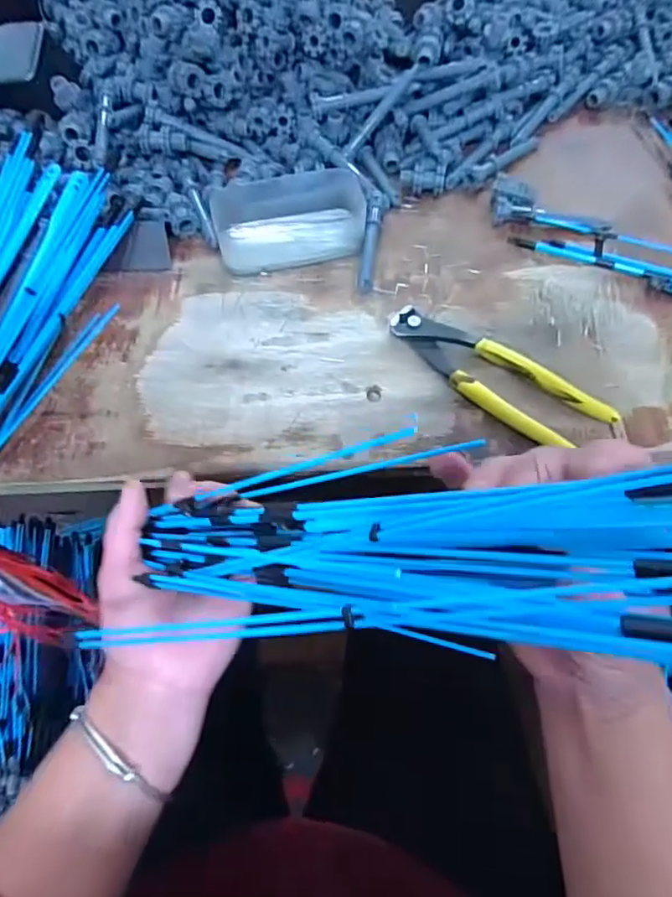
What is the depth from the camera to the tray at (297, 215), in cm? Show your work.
Edge pixels: (214, 231), (366, 206)
True size parallel to the image plane ≈ 12.5 cm
Size in pixels = √((366 - 214)² + (231 - 206)²) = 154 px
Focal length ≈ 570 px
Depth = focal length × true size / size in pixels = 570 × 12.5 / 154 = 46.3 cm
